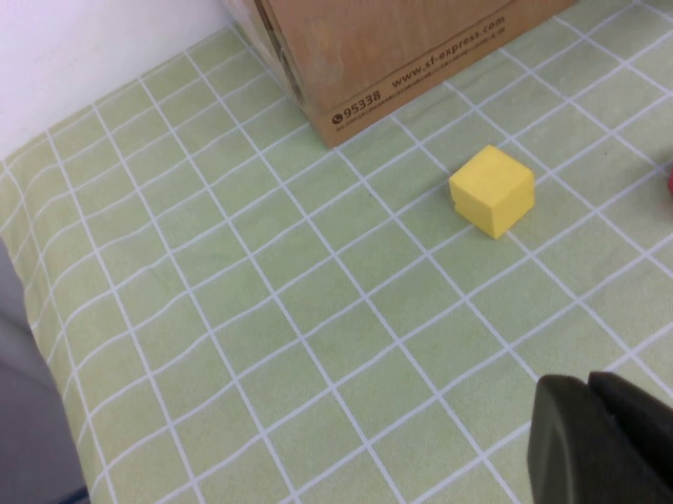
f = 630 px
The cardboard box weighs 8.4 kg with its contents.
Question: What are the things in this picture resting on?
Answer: They are resting on a surface covered with a green checked cloth.

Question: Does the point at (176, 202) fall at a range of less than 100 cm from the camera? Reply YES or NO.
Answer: YES.

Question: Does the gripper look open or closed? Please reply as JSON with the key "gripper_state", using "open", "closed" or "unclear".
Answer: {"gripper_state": "unclear"}

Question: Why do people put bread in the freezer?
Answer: Freezing bread keeps it from going stale or mouldy for much longer.

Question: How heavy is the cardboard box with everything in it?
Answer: 8.4 kg

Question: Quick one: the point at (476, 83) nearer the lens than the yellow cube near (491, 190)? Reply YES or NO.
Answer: NO.

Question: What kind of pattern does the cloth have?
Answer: It has a grid of pale lines forming squares on a green background.

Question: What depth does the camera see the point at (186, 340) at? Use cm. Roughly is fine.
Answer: 42 cm.

